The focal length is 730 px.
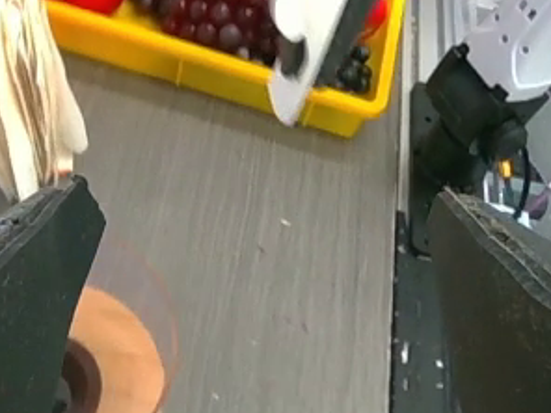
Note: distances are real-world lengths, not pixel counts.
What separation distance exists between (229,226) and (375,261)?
126 millimetres

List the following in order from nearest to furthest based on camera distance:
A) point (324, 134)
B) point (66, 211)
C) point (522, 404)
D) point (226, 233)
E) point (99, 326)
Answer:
1. point (522, 404)
2. point (66, 211)
3. point (99, 326)
4. point (226, 233)
5. point (324, 134)

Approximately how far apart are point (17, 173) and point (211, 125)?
0.215 meters

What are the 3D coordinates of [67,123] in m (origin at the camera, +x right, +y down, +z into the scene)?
(-0.156, -0.063, 0.547)

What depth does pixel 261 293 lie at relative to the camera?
59.0 centimetres

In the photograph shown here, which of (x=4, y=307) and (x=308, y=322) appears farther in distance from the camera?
(x=308, y=322)

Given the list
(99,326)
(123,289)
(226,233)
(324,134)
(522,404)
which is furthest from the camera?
(324,134)

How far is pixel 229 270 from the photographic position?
59.4 cm

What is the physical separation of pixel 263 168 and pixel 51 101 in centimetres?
20.0

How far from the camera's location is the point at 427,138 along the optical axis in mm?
667

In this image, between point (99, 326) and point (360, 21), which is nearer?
point (360, 21)

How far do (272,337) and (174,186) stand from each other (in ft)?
0.499

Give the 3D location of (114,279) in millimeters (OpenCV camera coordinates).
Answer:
(-123, 55, 569)

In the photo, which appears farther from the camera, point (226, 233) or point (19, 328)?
point (226, 233)

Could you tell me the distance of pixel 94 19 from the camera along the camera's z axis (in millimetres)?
622

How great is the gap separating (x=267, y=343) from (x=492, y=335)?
46.5 cm

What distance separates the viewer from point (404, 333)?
598 millimetres

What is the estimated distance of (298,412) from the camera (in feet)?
1.795

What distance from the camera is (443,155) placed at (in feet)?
2.121

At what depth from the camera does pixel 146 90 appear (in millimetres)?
672

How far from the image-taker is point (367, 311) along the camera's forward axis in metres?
0.601

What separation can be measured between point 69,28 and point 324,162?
259mm

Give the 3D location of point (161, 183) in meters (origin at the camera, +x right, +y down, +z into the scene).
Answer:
(-0.097, -0.021, 0.623)
